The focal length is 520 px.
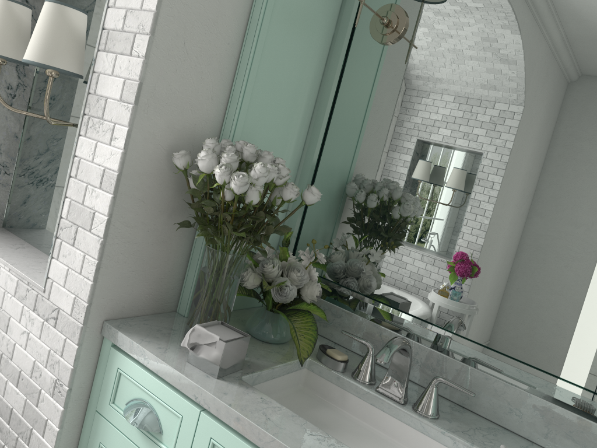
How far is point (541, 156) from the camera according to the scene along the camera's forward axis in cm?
159

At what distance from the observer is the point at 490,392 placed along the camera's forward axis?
5.29ft

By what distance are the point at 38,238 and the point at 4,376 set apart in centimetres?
53

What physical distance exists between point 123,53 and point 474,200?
1189 millimetres

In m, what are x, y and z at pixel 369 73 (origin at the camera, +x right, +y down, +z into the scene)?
(0.27, -0.49, 1.95)

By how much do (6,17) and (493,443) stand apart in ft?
6.82

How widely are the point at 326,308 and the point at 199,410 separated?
732mm

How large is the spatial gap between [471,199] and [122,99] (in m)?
1.14

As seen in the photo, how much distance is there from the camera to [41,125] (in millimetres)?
2090

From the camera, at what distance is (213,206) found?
150cm

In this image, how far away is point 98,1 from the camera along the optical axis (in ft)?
6.32

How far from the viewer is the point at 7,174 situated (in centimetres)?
216

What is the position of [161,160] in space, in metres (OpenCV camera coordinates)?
(-0.43, -0.13, 1.61)

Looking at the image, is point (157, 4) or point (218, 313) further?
point (218, 313)

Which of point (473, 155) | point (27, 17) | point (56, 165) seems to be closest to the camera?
point (473, 155)

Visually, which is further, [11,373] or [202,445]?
[11,373]

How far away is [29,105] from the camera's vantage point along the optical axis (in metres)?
2.16

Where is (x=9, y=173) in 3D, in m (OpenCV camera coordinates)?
(-1.21, -0.12, 2.16)

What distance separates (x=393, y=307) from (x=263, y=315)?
46cm

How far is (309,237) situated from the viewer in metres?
2.05

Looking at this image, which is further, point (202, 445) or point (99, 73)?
point (99, 73)

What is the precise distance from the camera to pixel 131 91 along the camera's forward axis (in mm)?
1484

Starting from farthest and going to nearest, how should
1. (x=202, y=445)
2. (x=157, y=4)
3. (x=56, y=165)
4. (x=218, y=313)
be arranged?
(x=56, y=165), (x=218, y=313), (x=157, y=4), (x=202, y=445)
